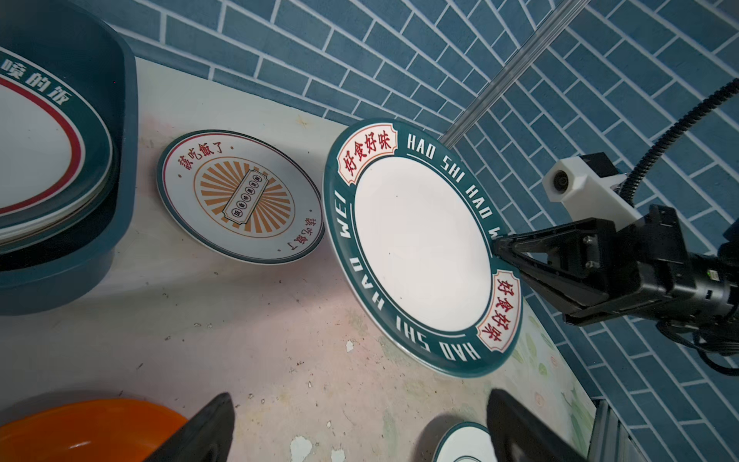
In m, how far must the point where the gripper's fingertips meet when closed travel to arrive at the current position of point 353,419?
0.185

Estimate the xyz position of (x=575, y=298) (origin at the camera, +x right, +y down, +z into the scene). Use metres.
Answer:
(0.161, 0.032, 0.192)

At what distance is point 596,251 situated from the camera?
19.0 centimetres

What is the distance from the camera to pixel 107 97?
0.807 feet

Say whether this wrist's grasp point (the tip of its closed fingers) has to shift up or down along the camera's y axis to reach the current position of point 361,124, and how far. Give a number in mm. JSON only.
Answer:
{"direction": "up", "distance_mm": 132}

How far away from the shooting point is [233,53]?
39.2 cm

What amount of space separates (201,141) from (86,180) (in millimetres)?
128

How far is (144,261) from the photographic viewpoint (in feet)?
0.715

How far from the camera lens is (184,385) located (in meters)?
0.192

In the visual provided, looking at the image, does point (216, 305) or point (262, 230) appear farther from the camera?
point (262, 230)

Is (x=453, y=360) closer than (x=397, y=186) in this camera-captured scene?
Yes

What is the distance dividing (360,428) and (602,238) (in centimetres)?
25.3

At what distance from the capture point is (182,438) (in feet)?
0.232

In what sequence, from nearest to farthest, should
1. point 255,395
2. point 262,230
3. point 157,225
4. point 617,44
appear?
point 255,395
point 157,225
point 262,230
point 617,44

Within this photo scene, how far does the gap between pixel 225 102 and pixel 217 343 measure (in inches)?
12.79

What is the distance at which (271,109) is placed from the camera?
0.429 m

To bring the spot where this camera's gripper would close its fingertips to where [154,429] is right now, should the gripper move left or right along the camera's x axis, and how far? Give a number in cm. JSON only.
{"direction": "left", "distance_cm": 12.8}

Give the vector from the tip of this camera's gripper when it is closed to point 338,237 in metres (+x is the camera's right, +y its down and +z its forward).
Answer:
(-0.010, -0.058, 0.037)

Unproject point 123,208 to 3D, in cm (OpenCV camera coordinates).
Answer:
(-14.7, -2.6, 16.1)

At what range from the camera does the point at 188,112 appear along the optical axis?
0.328 metres

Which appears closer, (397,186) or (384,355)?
(397,186)

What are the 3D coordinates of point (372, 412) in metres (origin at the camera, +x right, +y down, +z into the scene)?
(0.014, 0.152, 0.264)

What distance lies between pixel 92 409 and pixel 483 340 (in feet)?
0.781

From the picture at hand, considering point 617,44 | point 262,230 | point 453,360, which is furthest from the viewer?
point 617,44

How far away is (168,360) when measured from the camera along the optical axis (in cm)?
19.4

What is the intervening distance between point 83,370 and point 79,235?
9.3 centimetres

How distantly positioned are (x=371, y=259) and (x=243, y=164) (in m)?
0.261
